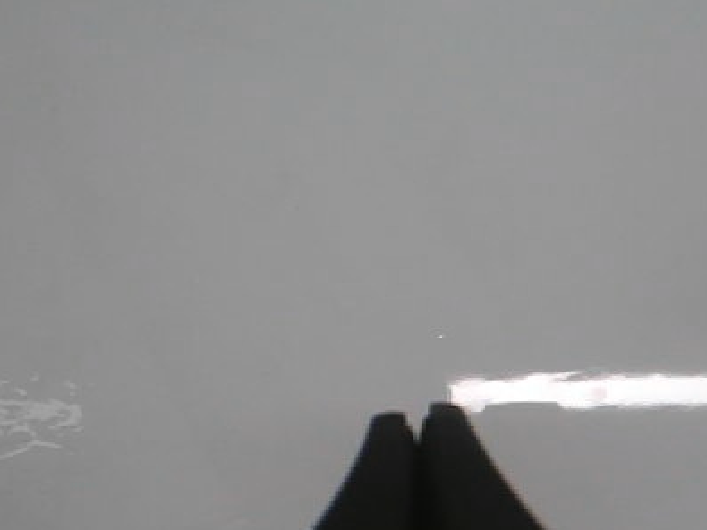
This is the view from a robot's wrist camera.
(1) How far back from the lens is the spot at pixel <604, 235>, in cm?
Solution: 36.9 cm
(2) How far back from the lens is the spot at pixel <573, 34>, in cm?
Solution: 38.2 cm
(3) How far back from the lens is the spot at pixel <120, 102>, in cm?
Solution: 42.5 cm
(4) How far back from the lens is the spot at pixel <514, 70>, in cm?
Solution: 38.6 cm
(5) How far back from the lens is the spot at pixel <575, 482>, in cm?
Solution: 35.8 cm
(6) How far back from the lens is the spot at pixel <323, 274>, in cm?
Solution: 39.2 cm
